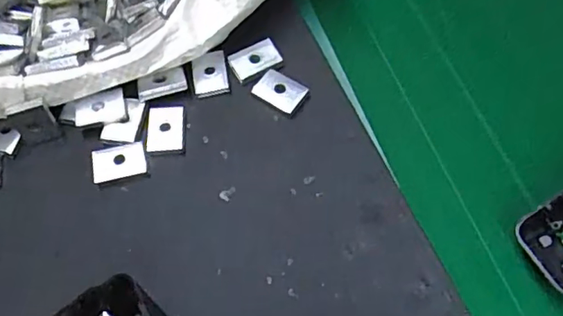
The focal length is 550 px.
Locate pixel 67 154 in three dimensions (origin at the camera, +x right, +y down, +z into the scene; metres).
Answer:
(-0.118, -0.002, 0.303)

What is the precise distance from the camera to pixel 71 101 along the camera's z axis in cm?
30.2

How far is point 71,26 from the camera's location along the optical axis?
0.303 m

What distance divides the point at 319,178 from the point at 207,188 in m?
0.059

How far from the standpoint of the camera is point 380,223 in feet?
0.898

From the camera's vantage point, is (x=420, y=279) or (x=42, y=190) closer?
(x=420, y=279)

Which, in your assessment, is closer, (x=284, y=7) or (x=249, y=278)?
(x=249, y=278)

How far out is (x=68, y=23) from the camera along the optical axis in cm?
30.4

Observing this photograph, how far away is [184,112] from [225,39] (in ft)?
0.168

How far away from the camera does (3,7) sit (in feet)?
1.078

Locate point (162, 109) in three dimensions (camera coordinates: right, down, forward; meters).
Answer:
(-0.066, -0.027, 0.307)

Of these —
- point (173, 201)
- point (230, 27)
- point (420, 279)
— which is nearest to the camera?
point (420, 279)

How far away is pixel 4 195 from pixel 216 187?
0.114m

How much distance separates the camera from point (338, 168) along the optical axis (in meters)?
0.290

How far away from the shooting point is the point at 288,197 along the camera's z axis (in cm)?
28.5

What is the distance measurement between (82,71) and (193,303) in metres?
0.137

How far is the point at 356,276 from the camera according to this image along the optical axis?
0.864 ft

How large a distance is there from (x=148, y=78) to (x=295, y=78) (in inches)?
3.30

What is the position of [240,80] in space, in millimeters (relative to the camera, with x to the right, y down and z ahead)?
(-24, -46, 321)

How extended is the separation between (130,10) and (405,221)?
19.4cm

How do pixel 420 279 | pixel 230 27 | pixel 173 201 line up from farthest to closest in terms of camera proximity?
pixel 230 27, pixel 173 201, pixel 420 279

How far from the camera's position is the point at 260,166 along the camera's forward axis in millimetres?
291

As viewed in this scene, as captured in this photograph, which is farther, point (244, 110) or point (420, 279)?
point (244, 110)
